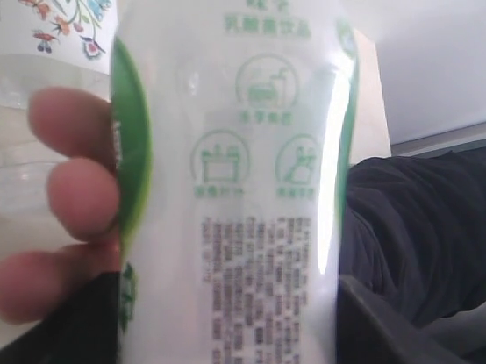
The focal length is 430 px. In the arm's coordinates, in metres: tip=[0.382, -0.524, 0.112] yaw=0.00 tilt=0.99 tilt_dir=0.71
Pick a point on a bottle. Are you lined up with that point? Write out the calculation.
Bottle: pixel (234, 91)
Spot straight below the gripper: (21, 299)
Gap right in the picture ~ -0.035 m (measured parallel to the ground, though from here the point appears right of the landing spot)
Gap up in the picture ~ 0.042 m
Picture right, in the arm's axes = (cos(yaw), sin(yaw)) = (cos(0.00), sin(0.00)) = (1.000, 0.000)
Picture up, in the arm's axes = (-sin(yaw), cos(yaw)) = (0.000, 1.000)
Move = gap right * picture right + gap up * picture up = -0.035 * (1.000, 0.000) + 0.042 * (0.000, 1.000) = (-0.035, 0.042) m
Target = tip + move = (0.382, -0.524) + (-0.035, 0.042) = (0.347, -0.482) m
Length of the move = sqrt((-0.035)**2 + 0.042**2) = 0.055 m
Lined up (within 0.02 m)? 0.055 >= 0.02, so no
